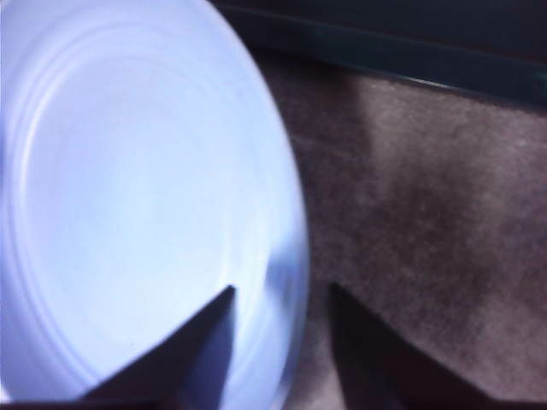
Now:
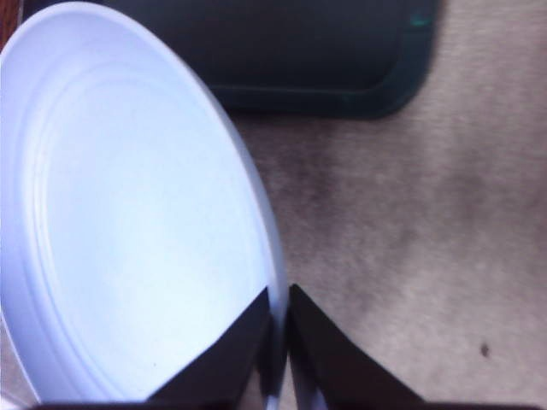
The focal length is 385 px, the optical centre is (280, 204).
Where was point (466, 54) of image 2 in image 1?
out of view
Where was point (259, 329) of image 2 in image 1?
on the gripper
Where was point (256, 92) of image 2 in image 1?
[362, 39]
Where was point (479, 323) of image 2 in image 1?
out of view
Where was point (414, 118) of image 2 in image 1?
out of view
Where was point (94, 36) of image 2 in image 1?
out of view
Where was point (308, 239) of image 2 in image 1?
[410, 298]
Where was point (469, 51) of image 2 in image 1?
out of view
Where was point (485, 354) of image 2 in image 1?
out of view
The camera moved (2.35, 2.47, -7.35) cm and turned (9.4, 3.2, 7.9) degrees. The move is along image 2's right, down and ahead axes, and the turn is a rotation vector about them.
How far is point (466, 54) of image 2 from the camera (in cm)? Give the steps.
In image 1: out of view, so can't triangulate
Estimated depth ~ 15.7 cm
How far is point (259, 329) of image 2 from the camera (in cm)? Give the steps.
In image 1: it moves with the camera, so can't triangulate
Estimated depth ~ 9.1 cm
